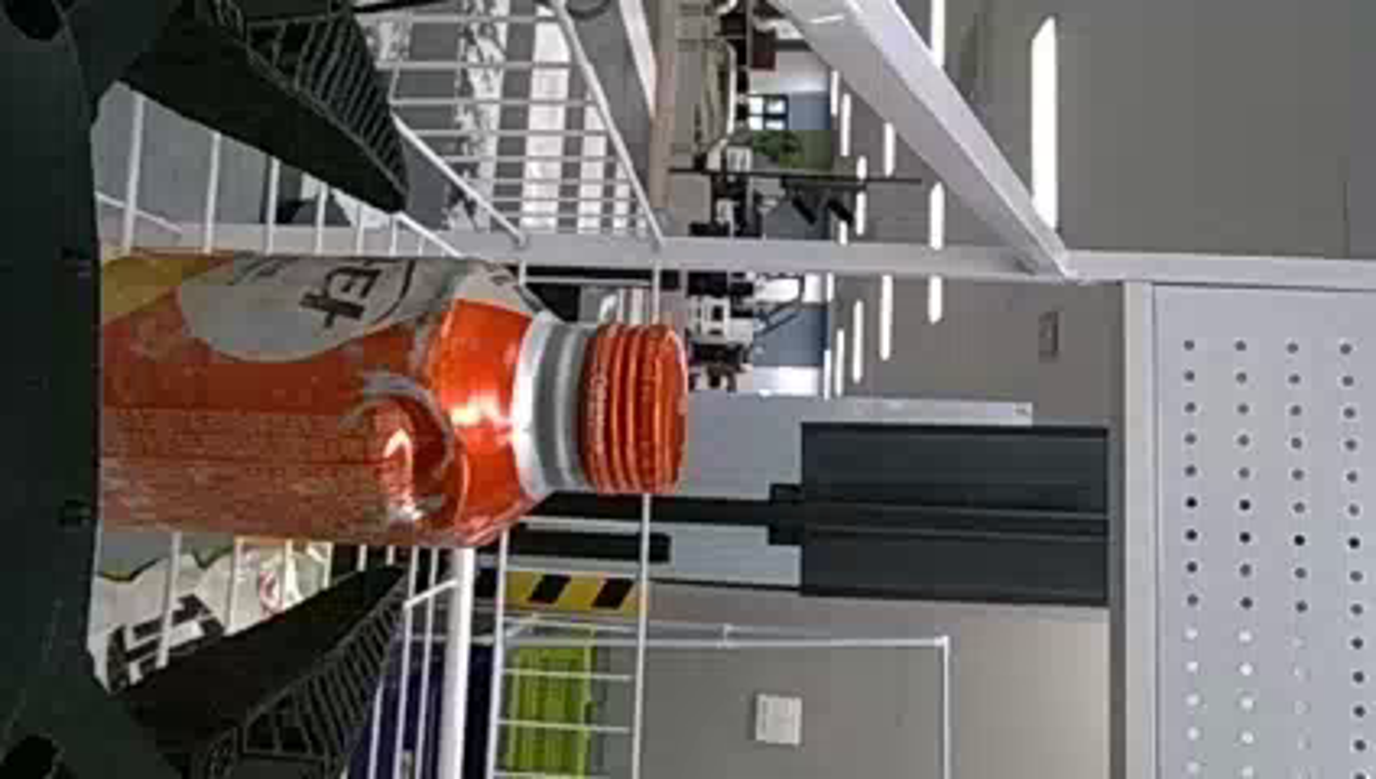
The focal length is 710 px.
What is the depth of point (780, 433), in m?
1.88
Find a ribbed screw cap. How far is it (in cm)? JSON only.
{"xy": [637, 410], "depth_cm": 14.1}
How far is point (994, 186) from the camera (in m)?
0.24
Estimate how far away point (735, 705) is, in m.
1.93
